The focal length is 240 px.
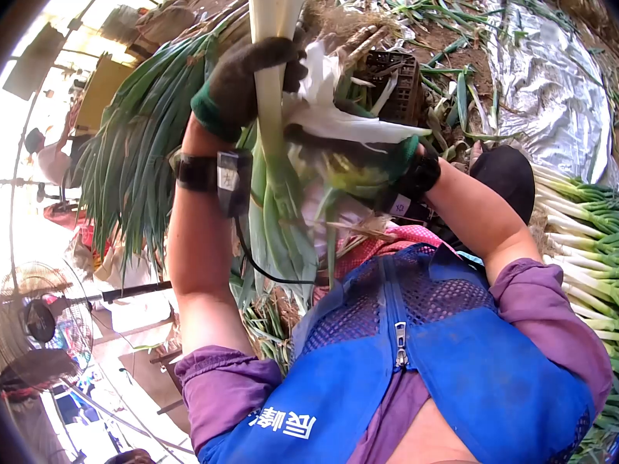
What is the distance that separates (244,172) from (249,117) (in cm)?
6.7

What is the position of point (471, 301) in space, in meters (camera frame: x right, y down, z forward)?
(0.165, 0.071, 0.196)

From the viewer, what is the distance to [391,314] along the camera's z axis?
20.8 cm

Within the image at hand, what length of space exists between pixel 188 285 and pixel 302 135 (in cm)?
21.7

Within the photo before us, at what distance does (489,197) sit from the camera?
0.23 m

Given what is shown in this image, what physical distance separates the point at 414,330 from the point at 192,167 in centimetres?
26.5

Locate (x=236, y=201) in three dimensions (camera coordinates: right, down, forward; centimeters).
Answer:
(-7.4, -3.1, 23.1)

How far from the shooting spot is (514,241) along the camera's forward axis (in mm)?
214

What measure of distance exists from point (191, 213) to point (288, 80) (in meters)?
0.18

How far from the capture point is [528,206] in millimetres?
313

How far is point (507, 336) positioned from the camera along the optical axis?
0.13 meters

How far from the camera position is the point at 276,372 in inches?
8.58

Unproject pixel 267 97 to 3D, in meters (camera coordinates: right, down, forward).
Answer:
(-0.043, -0.131, 0.203)

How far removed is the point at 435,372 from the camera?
0.14 meters

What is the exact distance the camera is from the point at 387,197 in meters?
0.27

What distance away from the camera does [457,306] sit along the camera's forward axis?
0.19 m
